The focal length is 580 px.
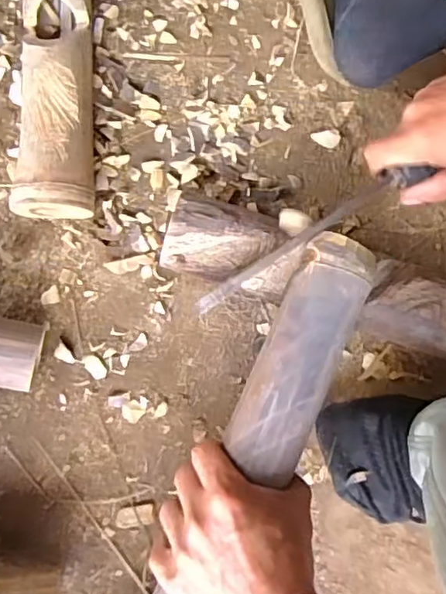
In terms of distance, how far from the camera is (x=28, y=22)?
52.6 centimetres

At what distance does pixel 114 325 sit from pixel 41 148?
0.17 meters

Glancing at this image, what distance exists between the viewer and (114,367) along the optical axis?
52.8 cm

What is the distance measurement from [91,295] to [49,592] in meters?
0.22

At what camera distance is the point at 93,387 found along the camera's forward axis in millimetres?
526

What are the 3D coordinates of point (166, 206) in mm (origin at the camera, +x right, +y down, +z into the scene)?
(-54, -89, 544)

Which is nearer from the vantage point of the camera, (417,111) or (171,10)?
(417,111)

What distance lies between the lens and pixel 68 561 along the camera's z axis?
0.51 meters

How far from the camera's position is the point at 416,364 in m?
0.56

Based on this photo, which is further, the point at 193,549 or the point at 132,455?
the point at 132,455

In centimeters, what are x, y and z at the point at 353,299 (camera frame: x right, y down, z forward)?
(9.8, -0.2, 45.6)

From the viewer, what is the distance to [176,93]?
55.8 centimetres

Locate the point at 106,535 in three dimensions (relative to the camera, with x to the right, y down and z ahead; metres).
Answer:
(-0.098, 0.189, 0.519)

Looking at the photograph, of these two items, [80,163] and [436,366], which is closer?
[80,163]

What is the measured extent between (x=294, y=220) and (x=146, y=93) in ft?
0.71

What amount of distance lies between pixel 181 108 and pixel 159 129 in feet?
0.10

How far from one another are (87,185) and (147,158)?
0.08 m

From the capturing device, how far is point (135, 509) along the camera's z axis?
1.714 ft

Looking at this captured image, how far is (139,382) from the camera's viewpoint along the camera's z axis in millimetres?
530

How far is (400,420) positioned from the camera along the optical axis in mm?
513

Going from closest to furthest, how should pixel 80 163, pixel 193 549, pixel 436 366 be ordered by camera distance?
1. pixel 193 549
2. pixel 80 163
3. pixel 436 366

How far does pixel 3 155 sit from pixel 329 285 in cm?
33.6

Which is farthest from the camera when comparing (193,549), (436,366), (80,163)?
(436,366)
